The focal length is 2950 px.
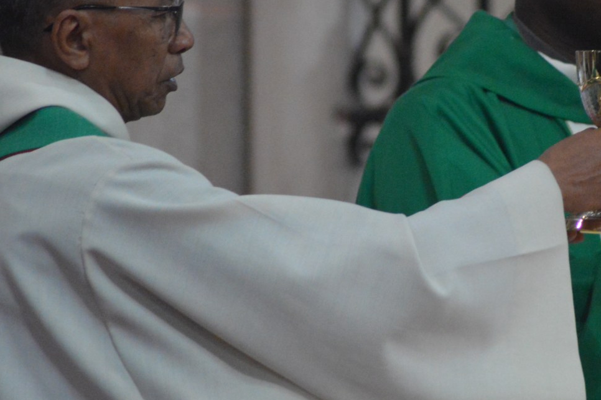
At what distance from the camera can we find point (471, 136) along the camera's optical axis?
18.1ft

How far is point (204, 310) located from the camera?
410 centimetres

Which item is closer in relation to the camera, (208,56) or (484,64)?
(484,64)

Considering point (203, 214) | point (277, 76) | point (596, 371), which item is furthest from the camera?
point (277, 76)

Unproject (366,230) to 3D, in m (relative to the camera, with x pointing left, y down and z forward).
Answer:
(-0.09, 0.04, 4.20)

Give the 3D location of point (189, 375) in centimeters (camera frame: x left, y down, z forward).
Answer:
(16, 25, 415)

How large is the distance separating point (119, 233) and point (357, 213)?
1.23 ft

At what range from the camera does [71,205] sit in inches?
162

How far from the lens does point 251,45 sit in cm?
940

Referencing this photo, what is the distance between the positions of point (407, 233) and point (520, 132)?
151 cm

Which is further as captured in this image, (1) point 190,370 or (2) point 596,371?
(2) point 596,371

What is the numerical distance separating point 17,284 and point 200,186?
30 centimetres

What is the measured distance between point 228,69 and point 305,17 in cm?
40

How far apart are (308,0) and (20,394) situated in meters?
5.17

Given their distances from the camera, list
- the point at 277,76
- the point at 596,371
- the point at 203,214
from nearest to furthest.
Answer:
the point at 203,214 → the point at 596,371 → the point at 277,76

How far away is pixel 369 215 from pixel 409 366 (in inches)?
9.2

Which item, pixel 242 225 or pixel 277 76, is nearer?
pixel 242 225

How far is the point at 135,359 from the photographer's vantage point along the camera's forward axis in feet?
13.6

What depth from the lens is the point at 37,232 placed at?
13.6 feet

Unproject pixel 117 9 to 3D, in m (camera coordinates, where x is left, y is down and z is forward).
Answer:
(0.27, -0.28, 4.43)

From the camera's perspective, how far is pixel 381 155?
567 centimetres

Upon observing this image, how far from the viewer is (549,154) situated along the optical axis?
4.54 meters

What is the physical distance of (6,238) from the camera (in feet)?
13.7
